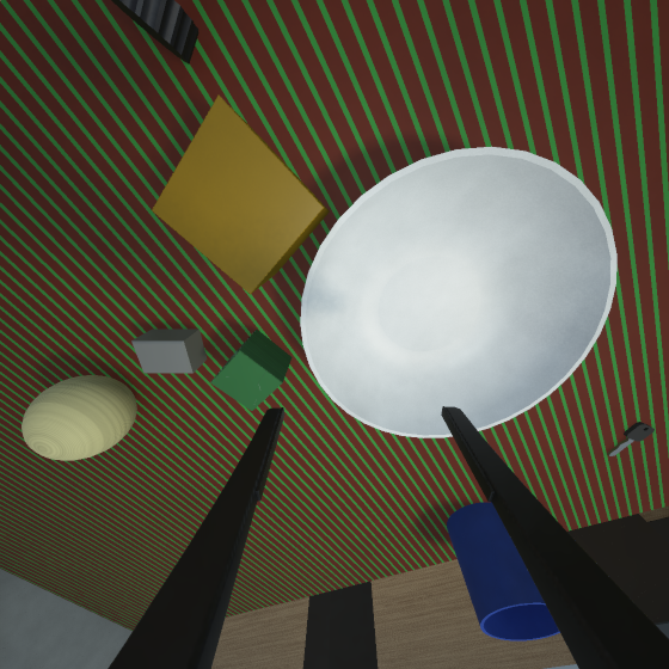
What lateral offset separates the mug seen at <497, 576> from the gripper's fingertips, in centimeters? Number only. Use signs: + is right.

14.1

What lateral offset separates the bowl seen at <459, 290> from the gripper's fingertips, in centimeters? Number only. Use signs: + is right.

7.9

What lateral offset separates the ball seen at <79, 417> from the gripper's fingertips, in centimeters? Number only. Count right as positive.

-20.0

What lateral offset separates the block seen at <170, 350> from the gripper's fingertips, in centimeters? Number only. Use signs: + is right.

-13.8

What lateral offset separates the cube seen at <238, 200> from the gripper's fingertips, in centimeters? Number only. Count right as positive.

-5.8

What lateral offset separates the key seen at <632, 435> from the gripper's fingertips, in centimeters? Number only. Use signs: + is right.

27.1

